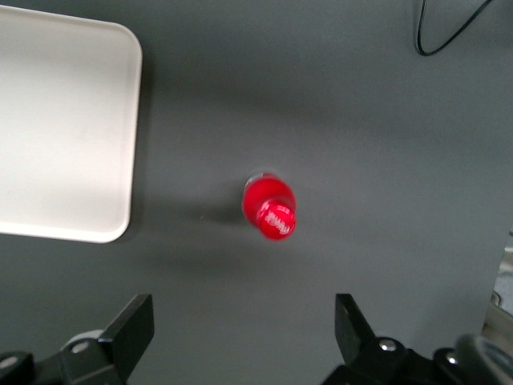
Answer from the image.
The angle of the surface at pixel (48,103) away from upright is 89 degrees.
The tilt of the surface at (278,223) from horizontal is 9 degrees.
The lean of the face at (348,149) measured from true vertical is 90 degrees.
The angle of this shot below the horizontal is 83 degrees.
